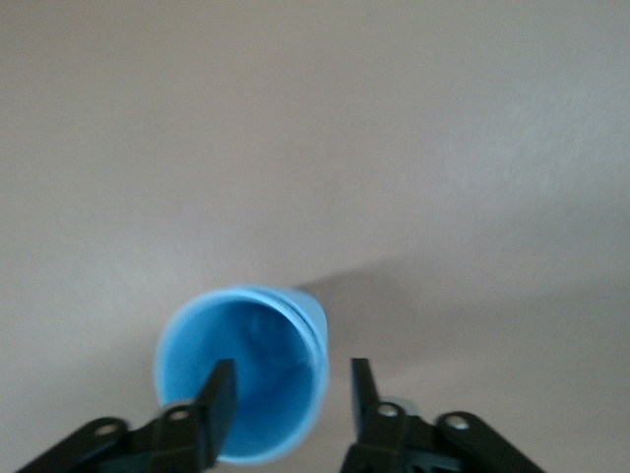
Input: For this image, determine the depth of point 316,56. Report lengths in inches.
Output: 11.9 inches
Input: Of point 393,421 and point 579,53, which has the smaller depth?
Output: Point 393,421
Input: Checking: how far is point 604,114 from my camera right now? Report lengths in inches.
Output: 10.7 inches
Input: Estimate, in the real 3D scene, the distance from point 284,280 to point 316,56. Report lengths in inches.
Output: 7.1 inches
Input: Estimate the real-world distance between point 579,53 and point 347,371. Report lengths in inches.
Output: 11.5 inches
Input: Tell me the distance from the viewpoint to point 347,371. Report lengths in inches.
Output: 11.8 inches
Input: What's the depth to point 284,280? Report lengths in inches.
Output: 12.1 inches
